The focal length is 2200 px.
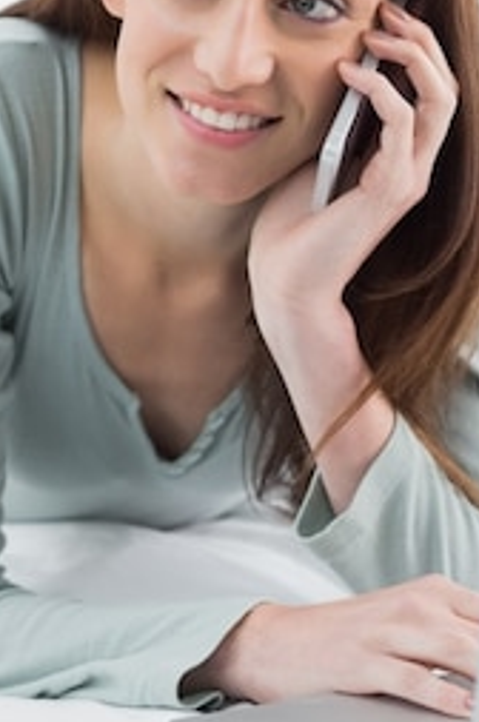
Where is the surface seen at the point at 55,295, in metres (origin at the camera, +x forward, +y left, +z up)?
(1.71, 0.14, 0.05)

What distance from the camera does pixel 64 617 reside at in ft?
4.99

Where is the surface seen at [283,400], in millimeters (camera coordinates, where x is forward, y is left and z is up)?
(1797, -36, -32)

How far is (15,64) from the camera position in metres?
1.68

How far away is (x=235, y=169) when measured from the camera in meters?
1.60

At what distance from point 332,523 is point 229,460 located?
0.85 ft

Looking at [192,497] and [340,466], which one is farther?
[192,497]

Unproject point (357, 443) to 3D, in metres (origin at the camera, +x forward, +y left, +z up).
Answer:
(1.65, -0.09, -0.06)

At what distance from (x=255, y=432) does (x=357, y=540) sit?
216mm

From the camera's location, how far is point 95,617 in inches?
59.7

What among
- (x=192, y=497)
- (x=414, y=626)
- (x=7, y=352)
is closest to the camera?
(x=414, y=626)

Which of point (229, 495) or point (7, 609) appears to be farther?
point (229, 495)

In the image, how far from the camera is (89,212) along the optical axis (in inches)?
67.3

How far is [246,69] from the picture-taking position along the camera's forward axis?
151 cm

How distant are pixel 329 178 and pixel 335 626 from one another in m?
0.35

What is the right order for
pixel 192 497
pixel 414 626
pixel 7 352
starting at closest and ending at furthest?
1. pixel 414 626
2. pixel 7 352
3. pixel 192 497

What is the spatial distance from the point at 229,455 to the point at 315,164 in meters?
0.32

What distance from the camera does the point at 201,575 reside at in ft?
5.92

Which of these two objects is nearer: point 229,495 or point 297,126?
point 297,126

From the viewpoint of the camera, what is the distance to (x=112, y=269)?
1.74m

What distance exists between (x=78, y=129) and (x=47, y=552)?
0.38 m

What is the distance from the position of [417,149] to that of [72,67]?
0.29 meters

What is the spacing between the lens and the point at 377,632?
1386mm
